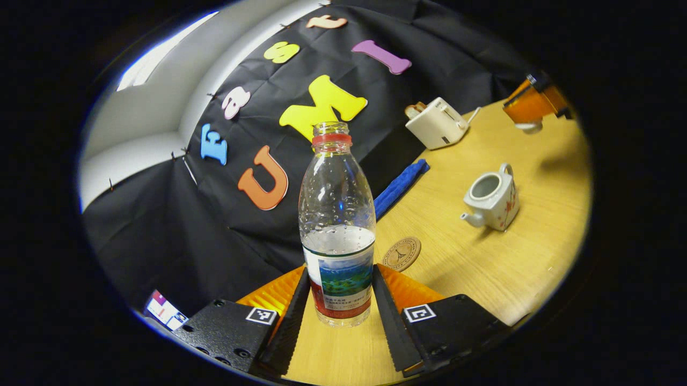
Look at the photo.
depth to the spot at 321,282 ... 10.8cm
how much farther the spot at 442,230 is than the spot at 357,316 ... 12.0cm
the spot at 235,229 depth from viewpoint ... 81.6cm
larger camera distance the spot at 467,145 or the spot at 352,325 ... the spot at 467,145
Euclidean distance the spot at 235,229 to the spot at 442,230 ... 97.5cm
